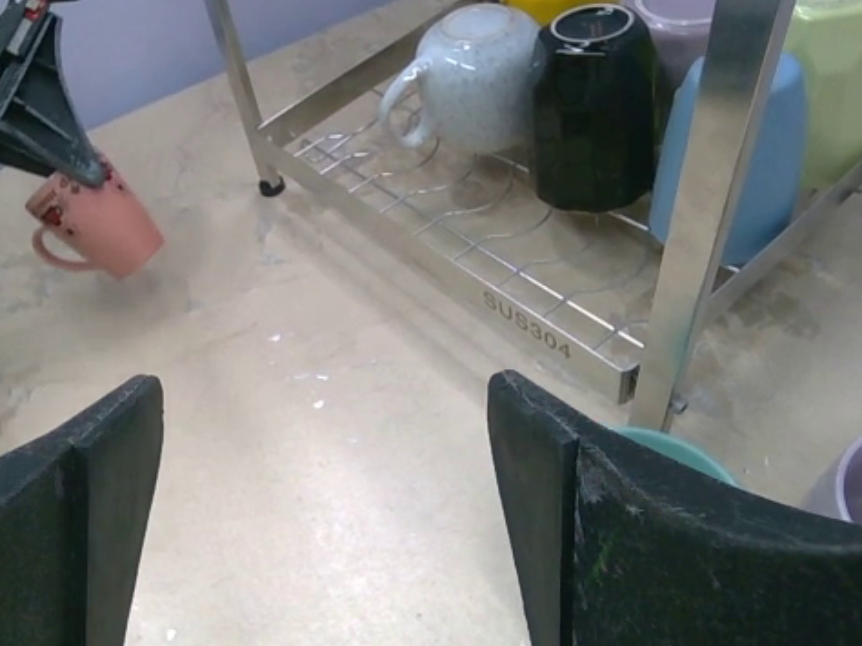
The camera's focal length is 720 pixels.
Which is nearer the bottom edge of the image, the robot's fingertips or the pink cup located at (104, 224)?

the robot's fingertips

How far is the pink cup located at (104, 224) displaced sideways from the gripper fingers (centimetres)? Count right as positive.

-15.9

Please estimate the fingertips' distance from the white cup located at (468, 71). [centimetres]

39.6

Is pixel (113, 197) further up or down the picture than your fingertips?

up

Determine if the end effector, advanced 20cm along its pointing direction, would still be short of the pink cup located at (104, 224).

yep

